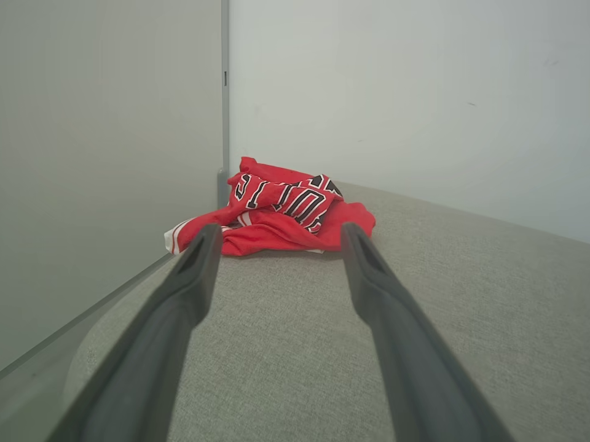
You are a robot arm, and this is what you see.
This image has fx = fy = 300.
How far from the camera would you say the surface at (32, 381) is?
55.8 cm
Please report the distance between the lens and the surface at (47, 23).
41.9 cm
Going by depth from the camera, is the surface at (414, 128) the nearer one relative to the surface at (531, 53)?
No
Is the camera more than 27 cm away from the surface at (489, 126)?
Yes
